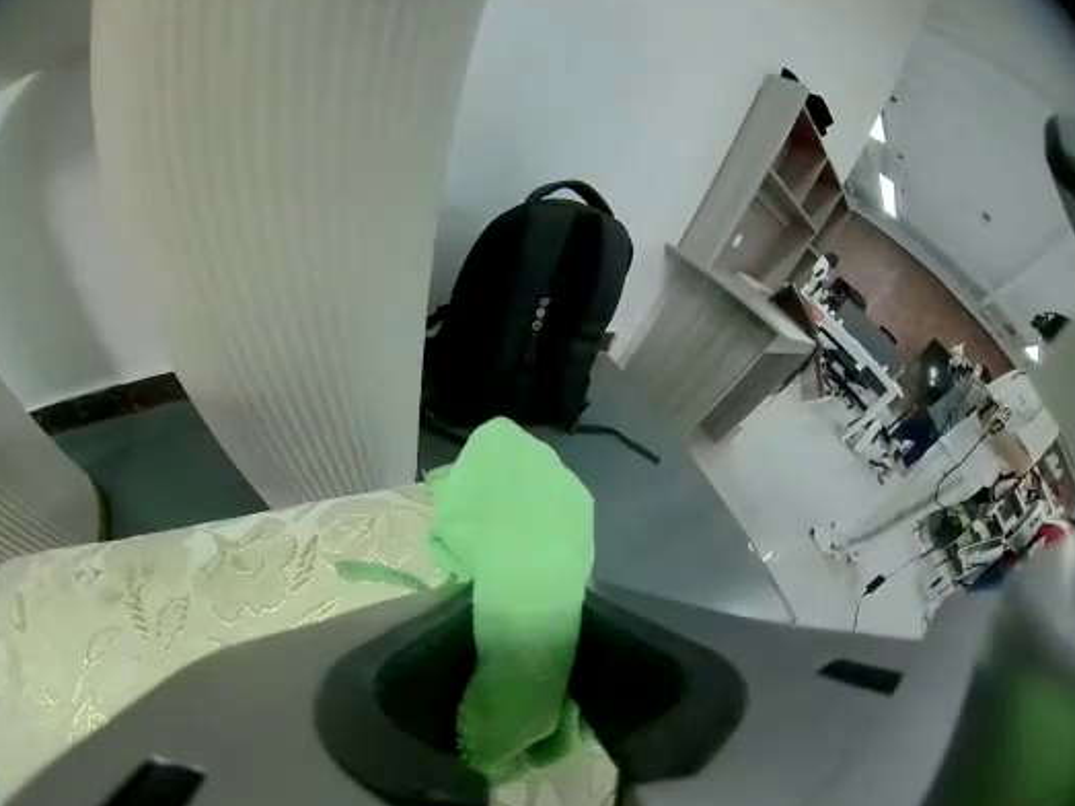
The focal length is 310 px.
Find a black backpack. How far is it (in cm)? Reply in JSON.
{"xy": [527, 311], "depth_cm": 50.1}
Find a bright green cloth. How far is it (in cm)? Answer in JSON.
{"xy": [516, 527], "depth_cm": 9.9}
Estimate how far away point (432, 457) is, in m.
0.668
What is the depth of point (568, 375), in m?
0.646
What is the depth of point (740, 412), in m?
1.320
